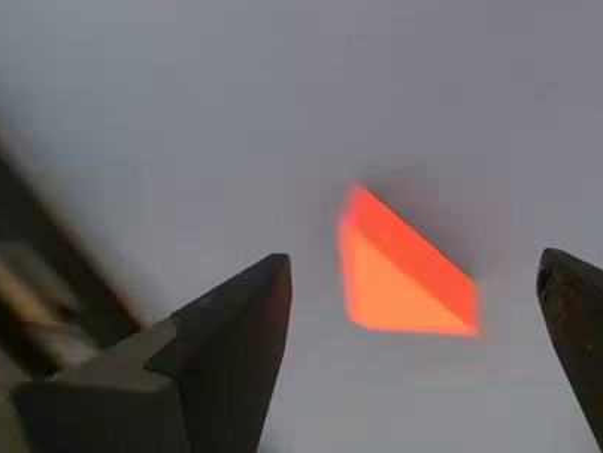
the red-orange wedge block at column 403, row 281 depth estimate: 16 centimetres
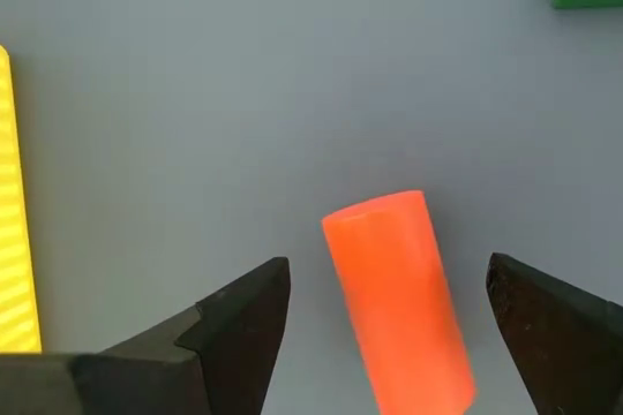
the yellow tray at column 7, row 196 depth estimate: 13 centimetres
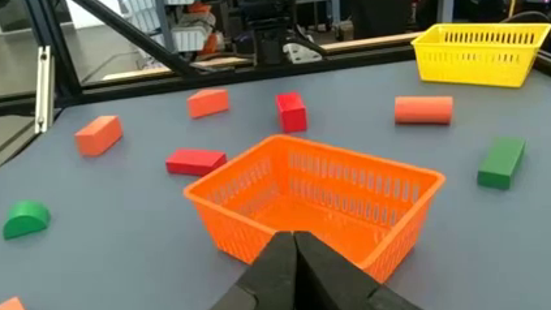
the tray at column 317, row 205 depth estimate: 35 centimetres
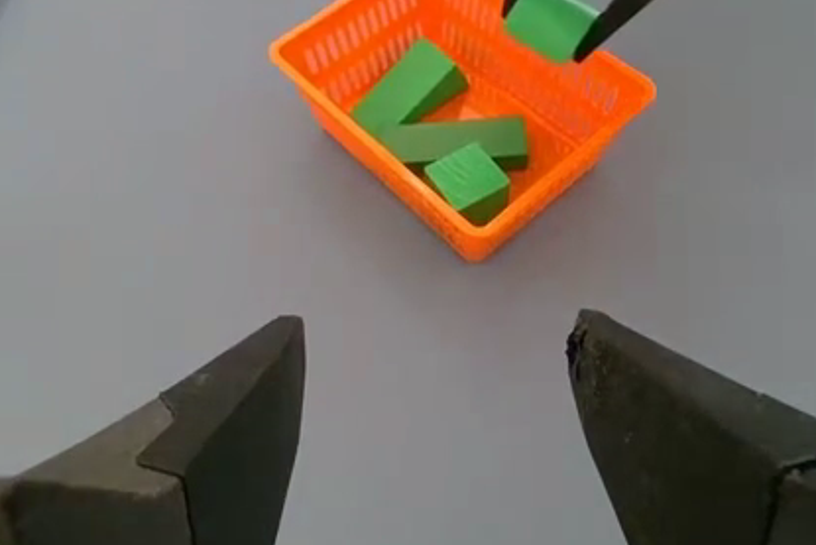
the block at column 551, row 20 depth estimate: 26 centimetres
